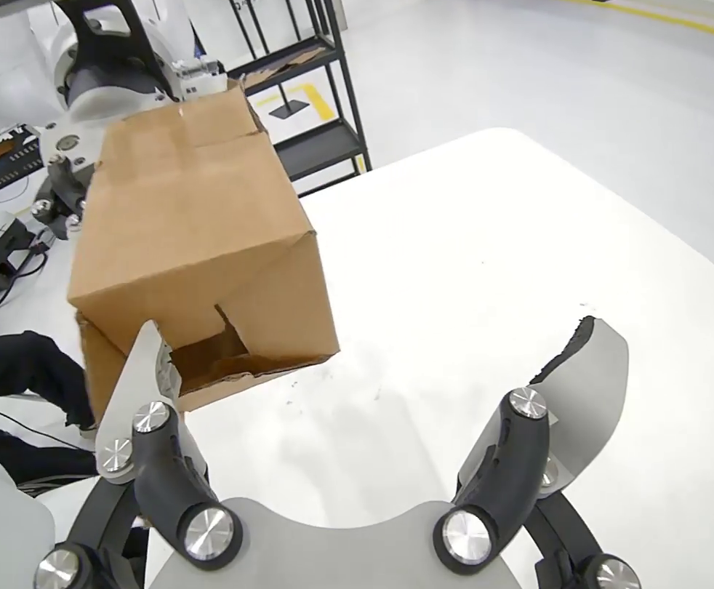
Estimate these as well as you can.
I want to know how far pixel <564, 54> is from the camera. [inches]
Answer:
approx. 88.9 inches
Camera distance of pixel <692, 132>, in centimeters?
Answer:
approx. 148.7 centimeters
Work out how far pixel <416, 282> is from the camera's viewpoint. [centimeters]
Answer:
approx. 41.9 centimeters
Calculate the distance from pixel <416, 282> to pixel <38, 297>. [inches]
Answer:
approx. 86.0 inches
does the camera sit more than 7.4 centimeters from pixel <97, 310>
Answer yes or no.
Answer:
yes
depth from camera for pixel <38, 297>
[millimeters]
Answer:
approx. 1745 millimeters
